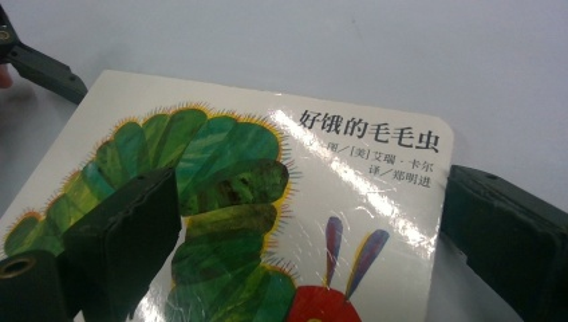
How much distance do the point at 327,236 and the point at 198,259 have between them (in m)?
0.042

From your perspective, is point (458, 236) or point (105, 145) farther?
point (105, 145)

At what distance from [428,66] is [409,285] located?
3.74 inches

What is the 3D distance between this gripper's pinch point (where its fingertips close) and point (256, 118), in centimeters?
3.7

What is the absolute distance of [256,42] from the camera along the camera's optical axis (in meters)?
0.165

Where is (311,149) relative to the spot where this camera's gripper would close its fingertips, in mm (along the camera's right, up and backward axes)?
(2, 11, -5)

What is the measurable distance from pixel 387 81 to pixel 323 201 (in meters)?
0.070

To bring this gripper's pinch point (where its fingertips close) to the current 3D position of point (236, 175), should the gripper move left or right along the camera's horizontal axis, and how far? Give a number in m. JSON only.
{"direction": "left", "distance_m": 0.025}

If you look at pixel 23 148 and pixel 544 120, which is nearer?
pixel 544 120

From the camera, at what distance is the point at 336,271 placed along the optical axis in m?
0.084

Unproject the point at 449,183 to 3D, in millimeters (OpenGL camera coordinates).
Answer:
(47, -6, -82)

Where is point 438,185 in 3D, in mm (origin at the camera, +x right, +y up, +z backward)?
(46, -8, -87)

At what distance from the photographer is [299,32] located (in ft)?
0.520

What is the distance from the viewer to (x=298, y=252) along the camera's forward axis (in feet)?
0.290

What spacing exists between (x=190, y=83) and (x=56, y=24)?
0.188m

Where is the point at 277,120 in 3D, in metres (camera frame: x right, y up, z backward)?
(-0.002, 0.017, -0.126)

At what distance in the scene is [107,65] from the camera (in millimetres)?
194

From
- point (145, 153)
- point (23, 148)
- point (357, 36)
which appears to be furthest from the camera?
point (23, 148)

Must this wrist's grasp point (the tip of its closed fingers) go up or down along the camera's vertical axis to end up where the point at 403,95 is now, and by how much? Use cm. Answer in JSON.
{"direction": "up", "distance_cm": 3.4}

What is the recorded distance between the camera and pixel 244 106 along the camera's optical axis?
134 millimetres

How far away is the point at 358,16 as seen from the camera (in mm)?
152

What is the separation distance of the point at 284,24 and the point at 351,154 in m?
0.094

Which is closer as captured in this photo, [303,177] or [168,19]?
[303,177]

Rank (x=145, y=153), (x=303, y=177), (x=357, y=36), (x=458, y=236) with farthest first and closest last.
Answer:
(x=357, y=36)
(x=145, y=153)
(x=303, y=177)
(x=458, y=236)

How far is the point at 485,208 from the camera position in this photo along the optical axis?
0.070 metres

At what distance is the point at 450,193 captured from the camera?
81 millimetres

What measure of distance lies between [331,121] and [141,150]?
0.082 metres
